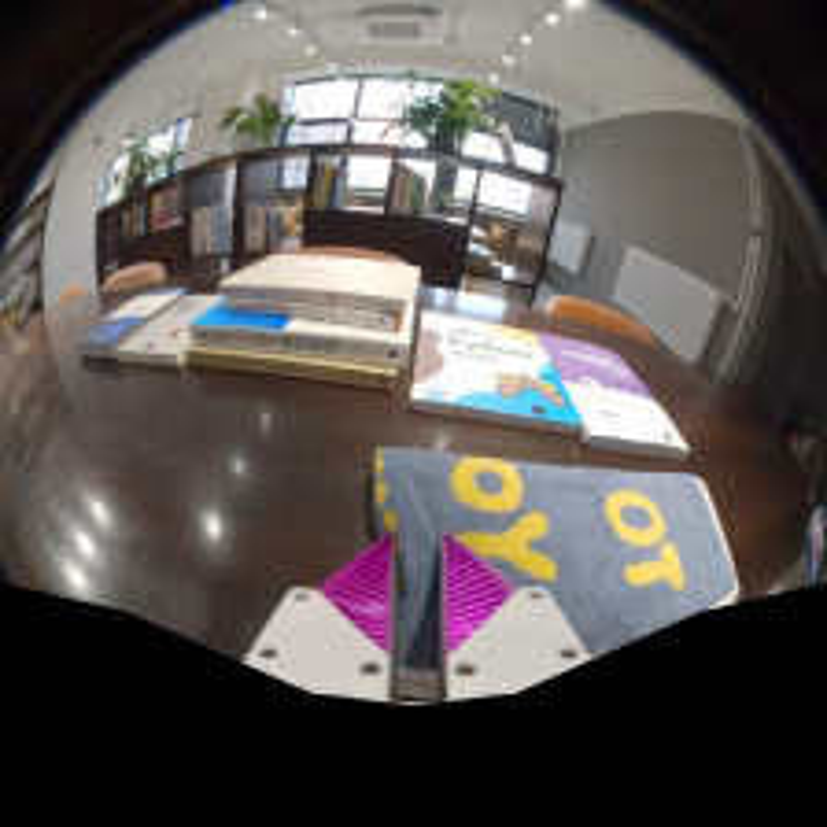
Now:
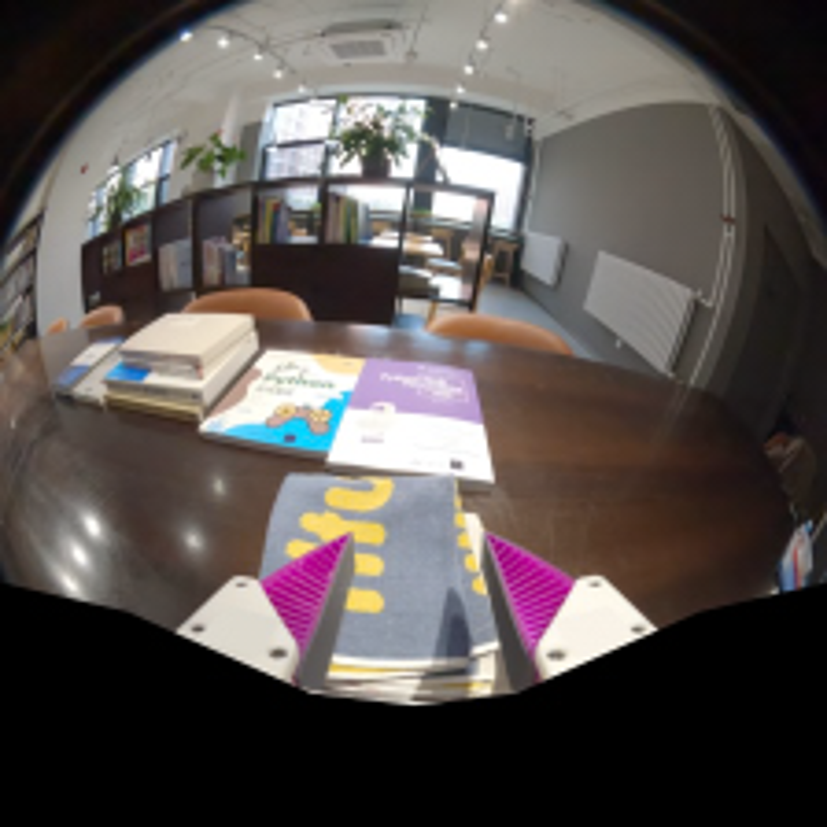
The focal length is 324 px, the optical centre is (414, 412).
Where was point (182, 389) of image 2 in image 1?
[369, 343]
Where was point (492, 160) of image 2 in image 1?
[522, 148]
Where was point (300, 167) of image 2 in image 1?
hidden
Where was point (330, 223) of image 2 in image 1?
[396, 194]
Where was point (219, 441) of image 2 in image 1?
[447, 413]
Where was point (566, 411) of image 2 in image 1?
[685, 396]
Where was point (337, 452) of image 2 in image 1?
[591, 425]
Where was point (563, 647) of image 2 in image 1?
on the gripper
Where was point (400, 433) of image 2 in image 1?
[620, 408]
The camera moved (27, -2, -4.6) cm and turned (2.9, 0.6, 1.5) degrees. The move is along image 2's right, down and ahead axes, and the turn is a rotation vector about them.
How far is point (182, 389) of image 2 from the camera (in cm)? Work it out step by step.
Match in image 1: (369, 343)
Lens distortion: too large to triangulate
Depth by eye ≈ 35.9 cm
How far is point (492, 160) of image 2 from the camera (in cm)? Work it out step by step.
Match in image 1: (522, 148)
Lens distortion: too large to triangulate
Depth by eye ≈ 425.2 cm
